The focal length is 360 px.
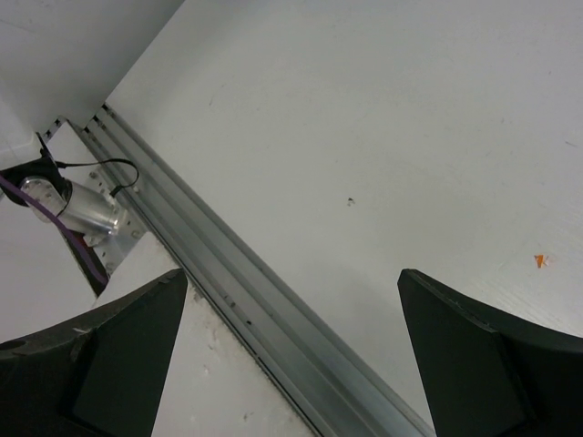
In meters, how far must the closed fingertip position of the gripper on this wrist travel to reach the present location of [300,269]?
0.241

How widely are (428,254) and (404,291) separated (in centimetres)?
21.0

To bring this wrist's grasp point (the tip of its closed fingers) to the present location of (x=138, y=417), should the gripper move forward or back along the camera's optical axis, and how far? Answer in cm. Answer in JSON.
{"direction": "back", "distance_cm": 4.4}

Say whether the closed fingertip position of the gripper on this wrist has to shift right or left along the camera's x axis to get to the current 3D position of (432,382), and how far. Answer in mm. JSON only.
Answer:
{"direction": "right", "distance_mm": 46}

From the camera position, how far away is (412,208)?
35.7 centimetres

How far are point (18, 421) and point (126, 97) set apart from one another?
2.297ft

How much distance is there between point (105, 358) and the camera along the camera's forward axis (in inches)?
3.46

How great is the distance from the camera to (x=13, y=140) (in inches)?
15.63

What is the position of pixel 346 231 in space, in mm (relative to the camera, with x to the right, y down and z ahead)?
(53, 11, 379)

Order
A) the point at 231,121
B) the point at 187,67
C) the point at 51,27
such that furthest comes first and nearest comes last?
the point at 51,27, the point at 187,67, the point at 231,121

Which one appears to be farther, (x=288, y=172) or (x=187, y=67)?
(x=187, y=67)

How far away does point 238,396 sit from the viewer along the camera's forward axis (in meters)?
0.363

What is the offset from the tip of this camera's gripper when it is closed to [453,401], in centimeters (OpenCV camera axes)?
(4.6, 2.7, -5.0)

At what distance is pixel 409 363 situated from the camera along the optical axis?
0.312 m

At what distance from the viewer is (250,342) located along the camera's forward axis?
1.269 ft

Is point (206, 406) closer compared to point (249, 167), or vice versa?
point (206, 406)

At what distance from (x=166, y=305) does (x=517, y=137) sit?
34.6 centimetres

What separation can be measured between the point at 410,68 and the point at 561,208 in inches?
8.67

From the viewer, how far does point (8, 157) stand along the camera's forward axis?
401 millimetres

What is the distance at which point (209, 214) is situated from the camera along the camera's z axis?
47.2 centimetres

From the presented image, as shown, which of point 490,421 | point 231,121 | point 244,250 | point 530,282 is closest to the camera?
point 490,421

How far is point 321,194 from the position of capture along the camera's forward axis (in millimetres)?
407

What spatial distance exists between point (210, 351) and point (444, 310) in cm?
34.4

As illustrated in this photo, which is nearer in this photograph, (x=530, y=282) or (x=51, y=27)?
(x=530, y=282)

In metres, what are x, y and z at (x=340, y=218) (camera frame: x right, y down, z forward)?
(0.048, -0.003, 0.387)

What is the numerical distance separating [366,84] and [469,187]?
0.590 feet

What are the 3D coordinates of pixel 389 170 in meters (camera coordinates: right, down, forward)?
(0.099, -0.054, 0.381)
